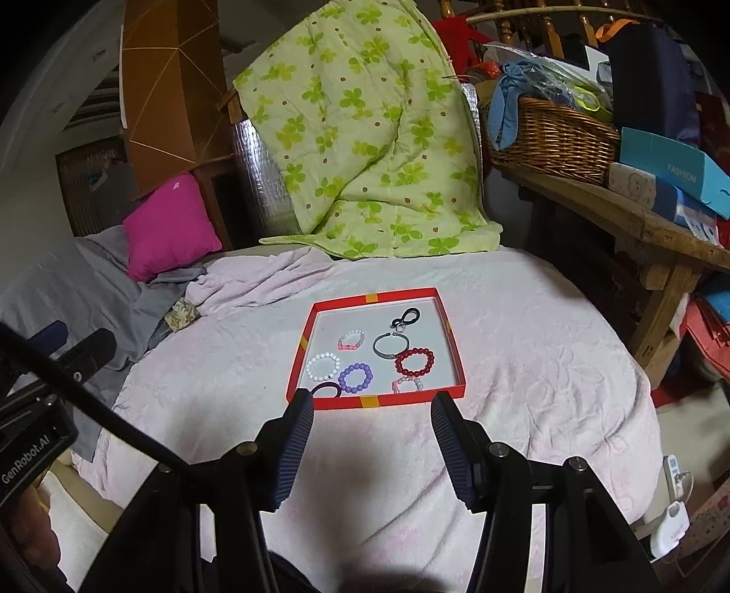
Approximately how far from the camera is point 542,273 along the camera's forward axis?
2.083ft

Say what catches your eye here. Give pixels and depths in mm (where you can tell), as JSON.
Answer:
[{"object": "red-rimmed tray", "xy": [374, 299], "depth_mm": 601}, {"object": "white bead bracelet", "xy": [323, 367]}, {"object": "black hair tie", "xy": [326, 390]}, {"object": "pink bracelet", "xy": [351, 340]}, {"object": "wooden bench", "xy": [616, 219]}, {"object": "silver bangle", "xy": [389, 345]}]

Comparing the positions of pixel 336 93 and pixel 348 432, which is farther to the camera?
pixel 336 93

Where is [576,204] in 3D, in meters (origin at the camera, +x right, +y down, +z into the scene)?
(0.471, -0.267, 0.469)

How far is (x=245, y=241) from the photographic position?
1.14 m

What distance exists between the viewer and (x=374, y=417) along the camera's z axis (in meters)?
0.39

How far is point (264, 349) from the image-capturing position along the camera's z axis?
0.56m

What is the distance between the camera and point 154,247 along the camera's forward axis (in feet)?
2.45

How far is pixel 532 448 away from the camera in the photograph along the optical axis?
11.74 inches

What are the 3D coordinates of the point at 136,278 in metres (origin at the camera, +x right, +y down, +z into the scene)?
(-0.819, -0.151, 0.723)

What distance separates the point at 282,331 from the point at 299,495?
371 mm

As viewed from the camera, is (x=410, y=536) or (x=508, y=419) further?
(x=508, y=419)

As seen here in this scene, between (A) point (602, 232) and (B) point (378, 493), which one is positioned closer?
(B) point (378, 493)

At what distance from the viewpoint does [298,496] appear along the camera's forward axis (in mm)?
305

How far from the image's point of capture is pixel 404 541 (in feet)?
0.80

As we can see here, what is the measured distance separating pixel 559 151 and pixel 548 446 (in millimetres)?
701

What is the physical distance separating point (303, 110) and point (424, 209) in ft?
2.03

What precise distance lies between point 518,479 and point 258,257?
2.900 ft
